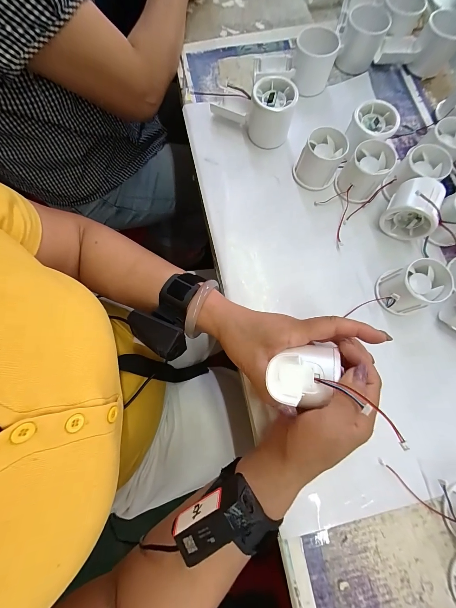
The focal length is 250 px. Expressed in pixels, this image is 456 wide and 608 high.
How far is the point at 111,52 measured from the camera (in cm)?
30.7

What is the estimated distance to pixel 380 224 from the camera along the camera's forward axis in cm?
32.0

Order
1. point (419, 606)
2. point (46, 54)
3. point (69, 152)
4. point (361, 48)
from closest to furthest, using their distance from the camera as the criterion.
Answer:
point (419, 606), point (46, 54), point (361, 48), point (69, 152)

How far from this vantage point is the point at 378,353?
282 millimetres

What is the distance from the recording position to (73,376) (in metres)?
0.190

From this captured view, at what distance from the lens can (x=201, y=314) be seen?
25.5 cm

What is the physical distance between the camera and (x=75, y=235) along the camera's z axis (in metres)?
0.276

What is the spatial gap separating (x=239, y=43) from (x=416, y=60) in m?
0.283

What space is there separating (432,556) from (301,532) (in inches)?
5.19

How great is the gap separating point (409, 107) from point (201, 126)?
32.4 cm

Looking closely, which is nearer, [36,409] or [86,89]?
[36,409]

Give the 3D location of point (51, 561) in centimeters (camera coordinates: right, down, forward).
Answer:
(-10.9, 16.0, 15.4)

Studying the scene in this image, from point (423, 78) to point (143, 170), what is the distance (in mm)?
522

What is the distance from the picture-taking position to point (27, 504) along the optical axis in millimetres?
152

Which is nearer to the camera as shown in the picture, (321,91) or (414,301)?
(414,301)

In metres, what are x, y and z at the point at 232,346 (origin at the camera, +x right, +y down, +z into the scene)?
(0.004, 0.040, 0.234)

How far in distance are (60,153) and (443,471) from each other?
0.699 meters

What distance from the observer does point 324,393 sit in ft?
0.678

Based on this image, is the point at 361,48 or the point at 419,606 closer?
the point at 419,606

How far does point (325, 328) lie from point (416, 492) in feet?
0.694

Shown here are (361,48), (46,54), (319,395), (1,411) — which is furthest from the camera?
(361,48)

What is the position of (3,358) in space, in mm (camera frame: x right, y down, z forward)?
(-142, 34, 157)

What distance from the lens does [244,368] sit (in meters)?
0.226
